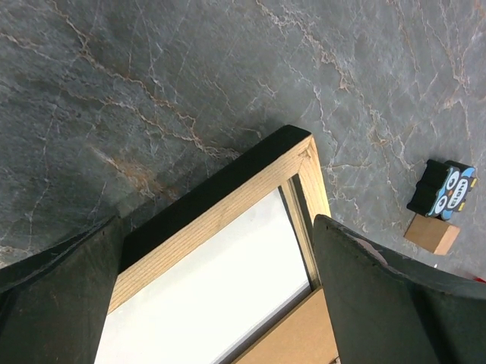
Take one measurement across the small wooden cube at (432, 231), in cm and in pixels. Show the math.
Actual span: about 2.9 cm
Opposite edges: (424, 248), (439, 219)
Apparent span = sqrt((439 - 424)^2 + (248 - 219)^2) = 33 px
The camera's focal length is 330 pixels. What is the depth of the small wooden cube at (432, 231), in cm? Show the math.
Distance from the camera = focal length * actual span / apparent span = 330 * 2.9 / 33 = 29.0 cm
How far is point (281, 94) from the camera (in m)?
0.17
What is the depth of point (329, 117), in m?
0.20
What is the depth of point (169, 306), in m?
0.19
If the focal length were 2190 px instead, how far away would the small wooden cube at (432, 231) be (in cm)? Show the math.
Distance from the camera = focal length * actual span / apparent span = 2190 * 2.9 / 33 = 192.5 cm
